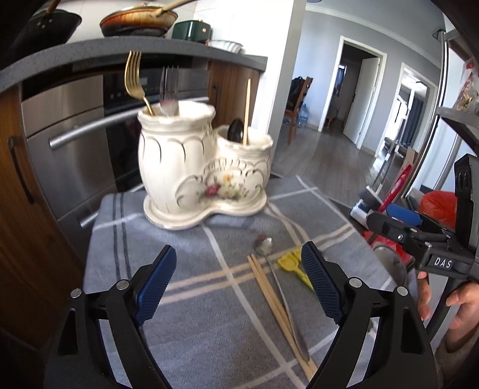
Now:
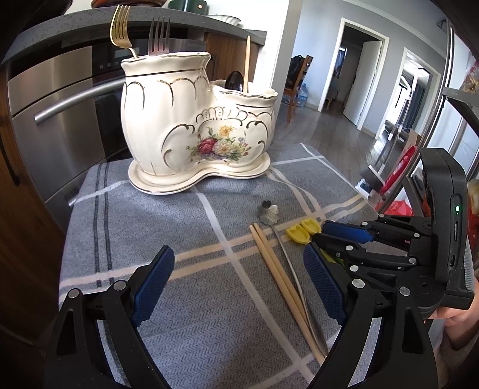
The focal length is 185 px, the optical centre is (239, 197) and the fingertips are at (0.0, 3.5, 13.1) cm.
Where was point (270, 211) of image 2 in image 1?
[264, 244]
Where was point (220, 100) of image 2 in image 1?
[223, 151]
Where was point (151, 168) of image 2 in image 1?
[166, 208]
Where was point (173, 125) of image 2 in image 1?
[185, 176]
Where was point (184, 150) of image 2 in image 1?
[194, 195]
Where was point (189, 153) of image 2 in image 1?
[198, 197]
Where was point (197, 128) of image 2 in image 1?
[205, 178]
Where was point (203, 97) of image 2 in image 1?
[209, 150]
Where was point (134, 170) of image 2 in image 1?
[148, 205]
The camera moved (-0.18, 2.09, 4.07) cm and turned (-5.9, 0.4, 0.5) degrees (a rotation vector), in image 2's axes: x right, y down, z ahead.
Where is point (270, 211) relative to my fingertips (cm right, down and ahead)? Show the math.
Same point in image 1: (264, 244)
Lens distortion: small
With the camera's turn undone = (264, 244) rotated by (5.9, -0.4, -0.5) degrees = (263, 224)
Shift in y = 224 - 211 = 13 px
Pixels from centre = 224 - 197 = 27 px
Depth = (focal length * move down - pixels from centre * move ahead) / shift = (185 * 2.09 - 27 * 4.07) / 13 = (386.65 - 109.89) / 13 = 276.76 / 13 = 21.3 cm
Right of the camera = (x - centre x) * depth / focal length = (270 - 239) * 21.3 / 185 = 3.6 cm
Down from the camera = (y - centre y) * depth / focal length = (211 - 197) * 21.3 / 185 = 1.6 cm
From the fingertips = (right, down, depth) - fingertips = (3.6, 1.6, 21.3) - (0.0, 3.5, 13.1) = (3.6, -1.9, 8.2) cm
Between the fingers? no
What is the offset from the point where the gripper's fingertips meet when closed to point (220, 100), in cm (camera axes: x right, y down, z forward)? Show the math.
Same point in image 1: (223, 151)
Lens distortion: too large to triangulate
Depth ≈ 15.9 cm
Right of the camera ≈ -1.9 cm
Down from the camera ≈ -9.4 cm
From the fingertips = (right, down, depth) - fingertips = (-1.9, -9.4, 15.9) - (0.0, 3.5, 13.1) = (-1.9, -12.9, 2.8) cm
Between the fingers? no
